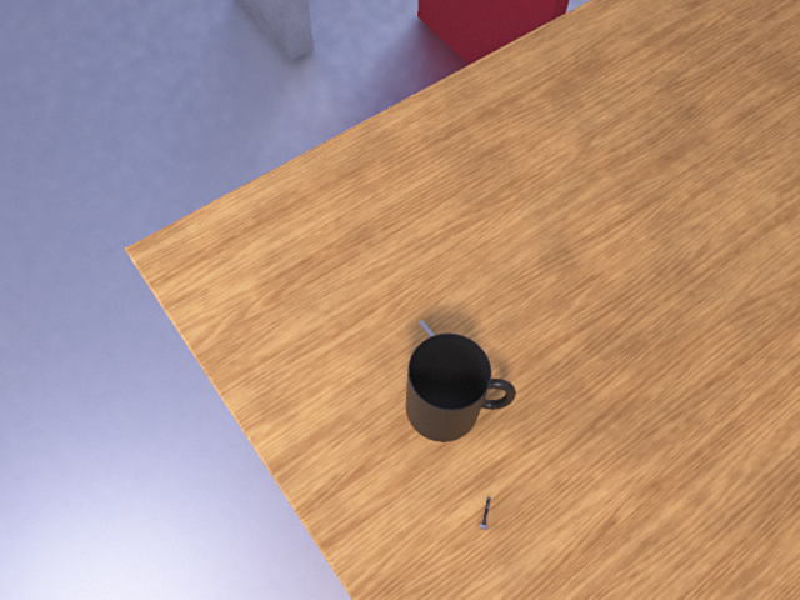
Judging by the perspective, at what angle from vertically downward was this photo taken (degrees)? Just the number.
29
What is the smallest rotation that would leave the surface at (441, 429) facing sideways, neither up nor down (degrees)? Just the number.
0
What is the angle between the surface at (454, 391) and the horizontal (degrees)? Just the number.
0
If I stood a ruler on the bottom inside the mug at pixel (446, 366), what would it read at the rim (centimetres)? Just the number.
9.4
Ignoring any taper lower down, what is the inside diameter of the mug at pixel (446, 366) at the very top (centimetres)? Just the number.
7.5
